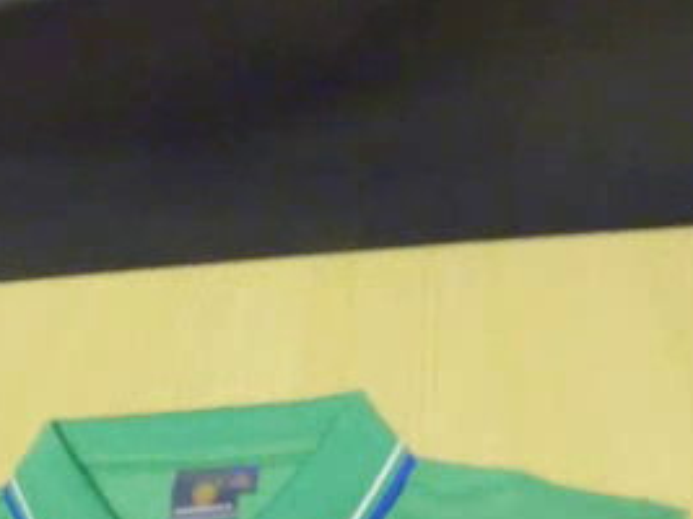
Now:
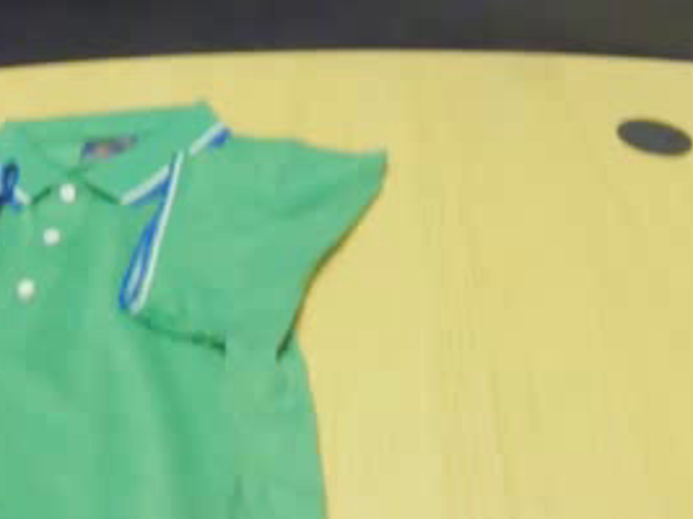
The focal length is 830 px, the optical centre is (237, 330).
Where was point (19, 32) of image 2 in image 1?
[66, 204]
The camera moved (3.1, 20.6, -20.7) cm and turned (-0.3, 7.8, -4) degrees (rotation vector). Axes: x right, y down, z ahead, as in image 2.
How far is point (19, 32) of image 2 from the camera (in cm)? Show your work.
In image 1: (66, 204)
Lens distortion: too large to triangulate
Estimated depth ≈ 69.1 cm
